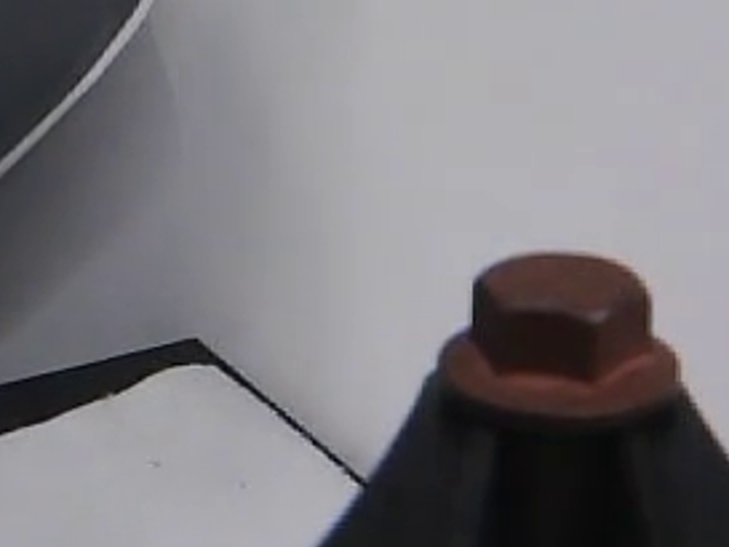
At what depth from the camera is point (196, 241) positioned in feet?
3.024

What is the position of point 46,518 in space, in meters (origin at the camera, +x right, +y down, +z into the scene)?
(-0.153, 0.117, 0.700)

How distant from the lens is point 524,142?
78.6 centimetres

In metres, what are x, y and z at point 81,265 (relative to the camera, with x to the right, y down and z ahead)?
(-0.197, -0.008, 0.974)

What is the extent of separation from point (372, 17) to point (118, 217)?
24.6cm

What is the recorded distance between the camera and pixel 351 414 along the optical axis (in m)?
0.884

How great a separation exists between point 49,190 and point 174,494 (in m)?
0.298

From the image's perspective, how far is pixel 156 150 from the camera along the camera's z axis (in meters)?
0.925

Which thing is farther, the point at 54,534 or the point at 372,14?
the point at 372,14

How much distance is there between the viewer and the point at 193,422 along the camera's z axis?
0.844 meters

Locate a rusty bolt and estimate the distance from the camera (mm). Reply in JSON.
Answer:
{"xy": [559, 332], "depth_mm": 102}

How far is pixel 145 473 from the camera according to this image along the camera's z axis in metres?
0.776

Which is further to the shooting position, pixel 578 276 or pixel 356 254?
pixel 356 254

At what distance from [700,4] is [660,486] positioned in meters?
0.660

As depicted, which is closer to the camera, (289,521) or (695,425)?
(695,425)

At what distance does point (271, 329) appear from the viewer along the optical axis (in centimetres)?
90.3

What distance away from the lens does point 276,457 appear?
861 millimetres

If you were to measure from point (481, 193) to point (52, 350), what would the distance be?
360mm
